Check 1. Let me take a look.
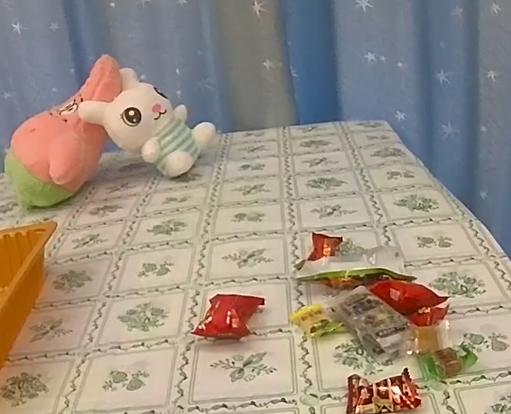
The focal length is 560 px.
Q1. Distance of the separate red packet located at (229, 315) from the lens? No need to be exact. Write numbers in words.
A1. Four hundred seventy millimetres

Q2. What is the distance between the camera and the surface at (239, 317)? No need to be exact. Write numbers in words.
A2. Four hundred seventy-five millimetres

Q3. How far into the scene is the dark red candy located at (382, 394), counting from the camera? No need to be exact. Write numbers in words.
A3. Three hundred eighty-one millimetres

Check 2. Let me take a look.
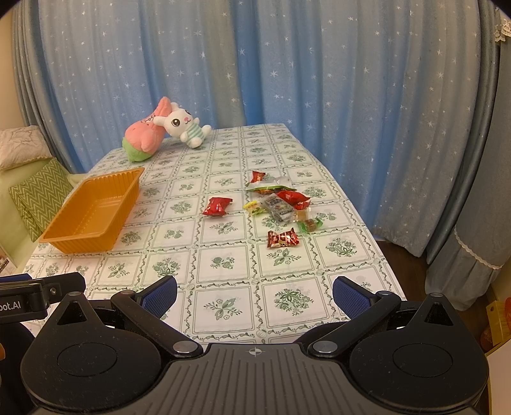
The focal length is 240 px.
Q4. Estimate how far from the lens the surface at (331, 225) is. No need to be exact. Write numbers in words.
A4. Four hundred forty millimetres

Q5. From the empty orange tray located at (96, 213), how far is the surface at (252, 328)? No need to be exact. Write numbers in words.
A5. Five hundred eighteen millimetres

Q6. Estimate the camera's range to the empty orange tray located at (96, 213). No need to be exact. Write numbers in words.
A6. Five hundred forty-three millimetres

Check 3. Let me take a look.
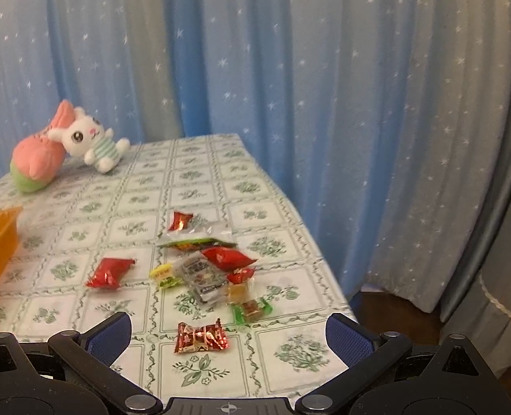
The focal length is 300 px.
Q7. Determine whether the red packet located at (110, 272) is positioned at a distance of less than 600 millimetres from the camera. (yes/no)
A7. Yes

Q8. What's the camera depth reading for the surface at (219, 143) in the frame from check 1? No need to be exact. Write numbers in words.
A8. Nine hundred seventy-two millimetres

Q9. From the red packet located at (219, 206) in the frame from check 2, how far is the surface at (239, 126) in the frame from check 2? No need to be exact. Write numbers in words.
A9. Six hundred six millimetres

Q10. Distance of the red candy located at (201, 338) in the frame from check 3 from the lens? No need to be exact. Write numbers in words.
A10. Two hundred seventy-seven millimetres

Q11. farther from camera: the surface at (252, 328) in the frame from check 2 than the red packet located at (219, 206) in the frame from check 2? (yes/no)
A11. No

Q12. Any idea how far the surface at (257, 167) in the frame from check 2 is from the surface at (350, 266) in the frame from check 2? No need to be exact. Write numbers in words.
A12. Three hundred eighty-four millimetres

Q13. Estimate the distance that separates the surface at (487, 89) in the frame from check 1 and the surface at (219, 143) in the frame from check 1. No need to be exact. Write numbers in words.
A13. Four hundred ninety-five millimetres

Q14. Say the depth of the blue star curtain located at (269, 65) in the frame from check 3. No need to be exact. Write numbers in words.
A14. Eight hundred fifty millimetres

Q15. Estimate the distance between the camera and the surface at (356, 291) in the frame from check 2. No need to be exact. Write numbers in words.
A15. One hundred two millimetres

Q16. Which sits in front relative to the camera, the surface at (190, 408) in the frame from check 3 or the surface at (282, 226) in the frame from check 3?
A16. The surface at (190, 408) in the frame from check 3

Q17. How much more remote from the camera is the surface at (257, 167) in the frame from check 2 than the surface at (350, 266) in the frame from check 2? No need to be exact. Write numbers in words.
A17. Two hundred seventy-eight millimetres

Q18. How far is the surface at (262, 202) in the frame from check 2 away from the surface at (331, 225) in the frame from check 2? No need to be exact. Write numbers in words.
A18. One hundred forty-six millimetres

